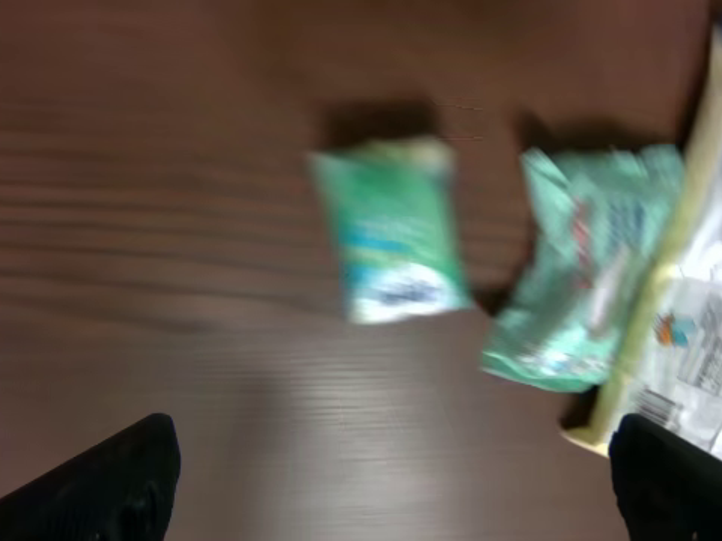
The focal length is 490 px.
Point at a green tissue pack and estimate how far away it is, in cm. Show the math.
Location: (605, 194)
Edge pixels: (558, 390), (605, 154)
Apparent span = √((605 − 558)² + (390 − 154)²) = 241 px
Actual span ≈ 11.0 cm
Distance = focal length × actual span / apparent span = 490 × 11.0 / 241 = 22.4 cm
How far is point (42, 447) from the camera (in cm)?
24.2
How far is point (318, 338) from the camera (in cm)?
24.3
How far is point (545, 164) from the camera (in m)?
0.21
